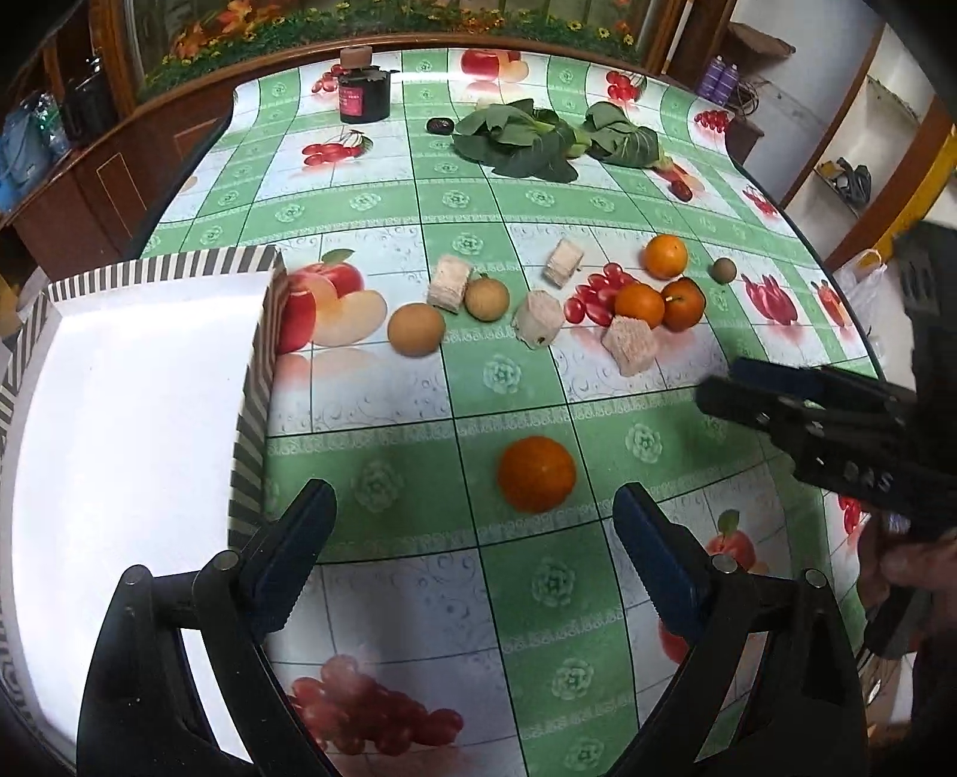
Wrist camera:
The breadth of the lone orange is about 1.3 in.
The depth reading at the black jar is 11.0 in.
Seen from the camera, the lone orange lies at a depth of 5.5 in.
